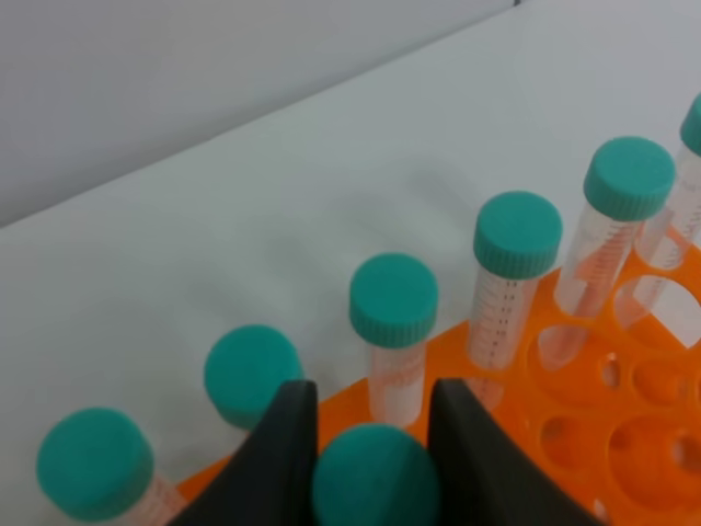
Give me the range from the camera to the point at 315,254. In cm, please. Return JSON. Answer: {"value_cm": 32.6}
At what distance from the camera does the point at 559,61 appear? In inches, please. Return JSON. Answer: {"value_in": 16.1}
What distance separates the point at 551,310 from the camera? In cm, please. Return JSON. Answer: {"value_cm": 21.6}
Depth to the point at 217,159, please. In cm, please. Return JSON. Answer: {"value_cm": 37.0}
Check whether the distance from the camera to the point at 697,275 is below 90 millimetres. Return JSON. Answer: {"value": false}
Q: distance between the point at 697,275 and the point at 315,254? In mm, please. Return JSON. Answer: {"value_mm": 168}
